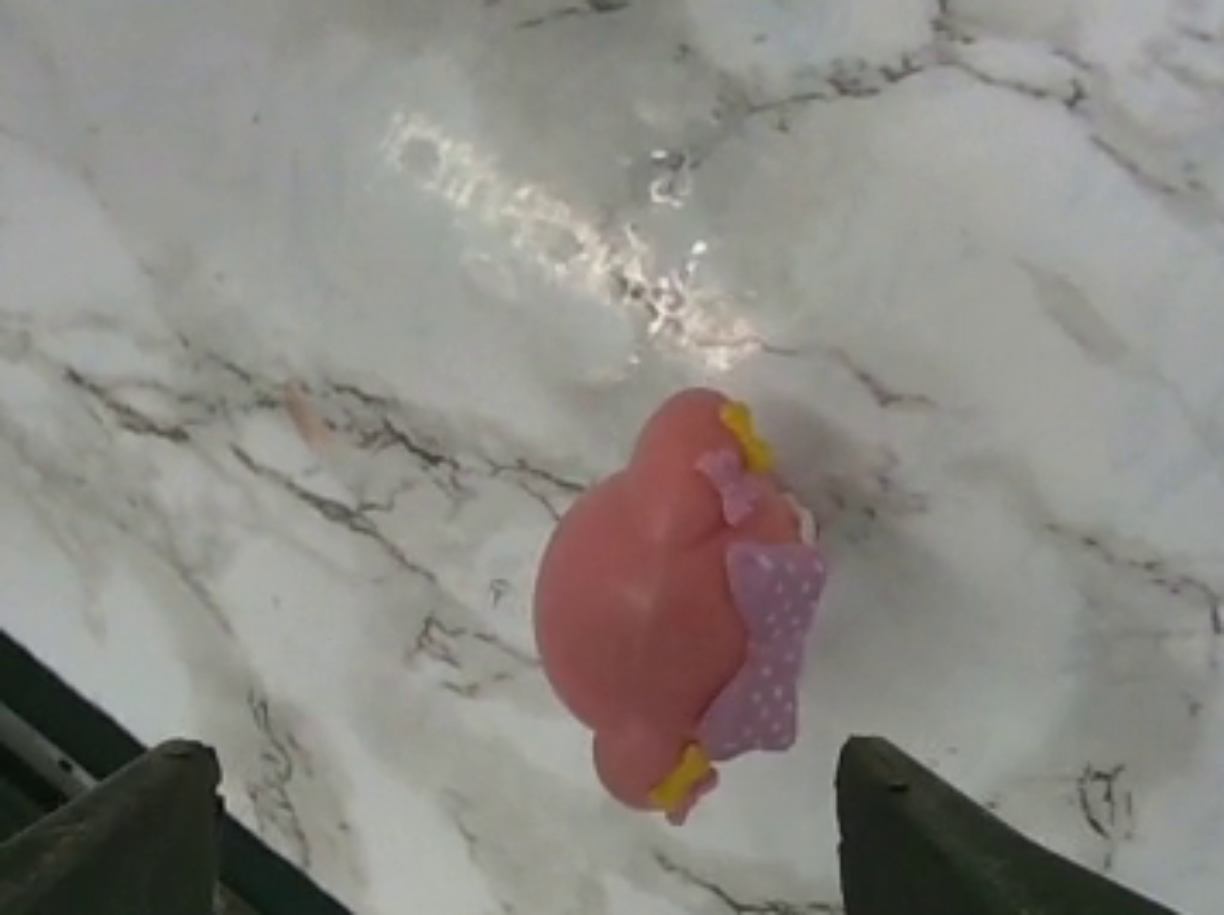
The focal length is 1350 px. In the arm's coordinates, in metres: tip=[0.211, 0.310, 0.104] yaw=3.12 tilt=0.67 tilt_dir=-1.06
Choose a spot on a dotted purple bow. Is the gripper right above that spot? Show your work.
Dotted purple bow: pixel (766, 652)
Spot straight below the gripper: (629, 660)
Error right in the picture ≈ 0.017 m
Error up in the picture ≈ 0.001 m
Picture right, in the arm's axes = (cos(yaw), sin(yaw)) = (cos(3.12), sin(3.12)) = (-1.000, 0.022)
Picture up, in the arm's axes = (-sin(yaw), cos(yaw)) = (-0.022, -1.000)
Move = error right × picture right + error up × picture up = 0.017 × (-1.000, 0.022) + 0.001 × (-0.022, -1.000) = (-0.017, -0.001) m
Goal = tip + move = (0.211, 0.310) + (-0.017, -0.001) = (0.194, 0.309) m
Distance to move = √((-0.017)² + (-0.001)²) = 0.017 m
Lined up (within 0.02 m)? 0.017 < 0.02, so yes
